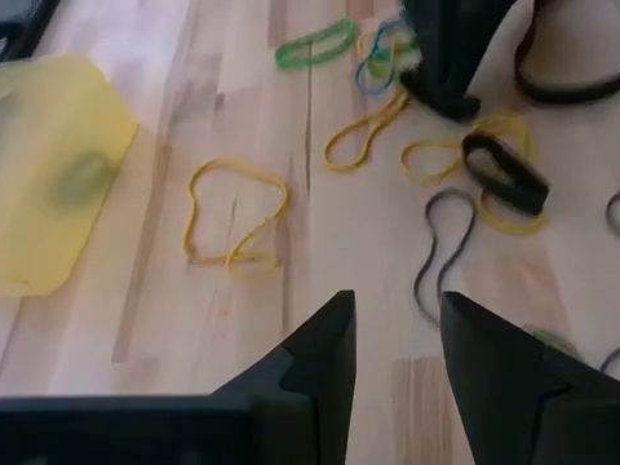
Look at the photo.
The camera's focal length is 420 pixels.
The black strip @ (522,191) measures 25 mm across.
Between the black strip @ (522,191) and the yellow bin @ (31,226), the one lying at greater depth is the yellow bin.
